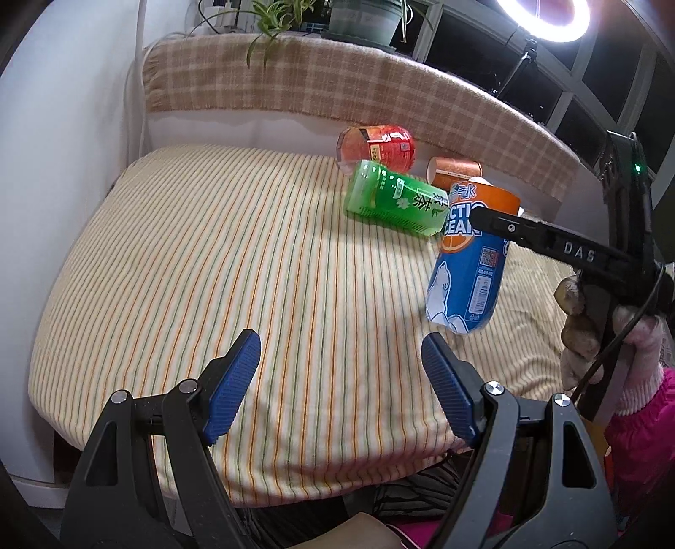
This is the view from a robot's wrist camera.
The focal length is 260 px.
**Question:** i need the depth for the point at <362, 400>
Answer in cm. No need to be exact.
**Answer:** About 17 centimeters from the camera.

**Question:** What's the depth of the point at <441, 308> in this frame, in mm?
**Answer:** Looks like 199 millimeters.

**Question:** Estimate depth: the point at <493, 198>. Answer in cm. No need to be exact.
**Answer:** 17 centimeters.

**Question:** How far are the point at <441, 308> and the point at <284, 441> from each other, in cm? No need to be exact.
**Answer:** Just about 16 centimeters.

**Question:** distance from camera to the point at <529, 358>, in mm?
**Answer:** About 223 millimeters.

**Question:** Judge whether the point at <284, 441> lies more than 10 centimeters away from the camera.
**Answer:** yes

